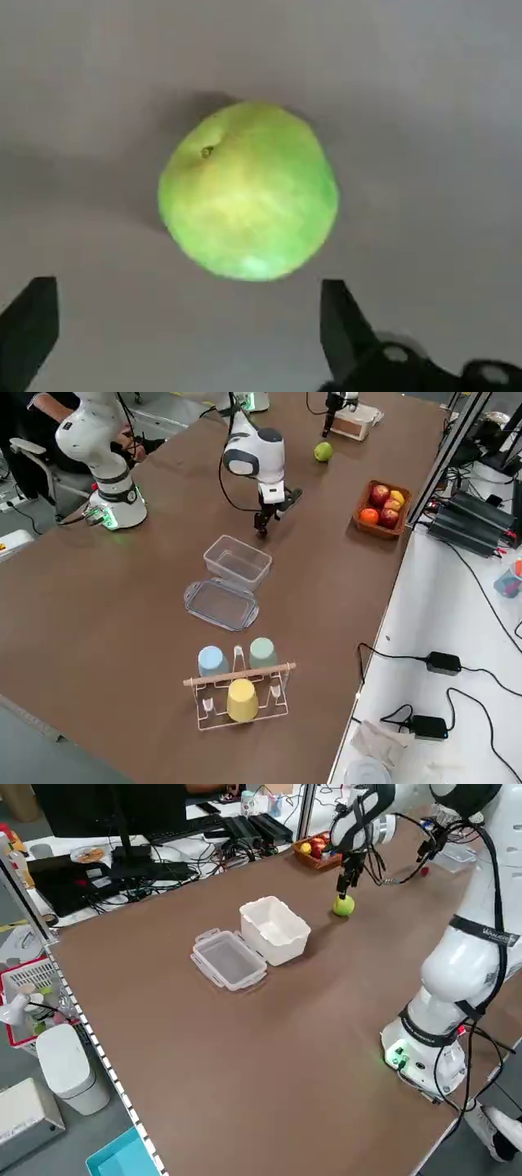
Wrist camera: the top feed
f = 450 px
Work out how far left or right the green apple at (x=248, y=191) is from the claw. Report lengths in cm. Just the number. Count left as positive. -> -2.1
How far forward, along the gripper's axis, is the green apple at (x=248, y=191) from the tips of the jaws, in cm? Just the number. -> 3.2
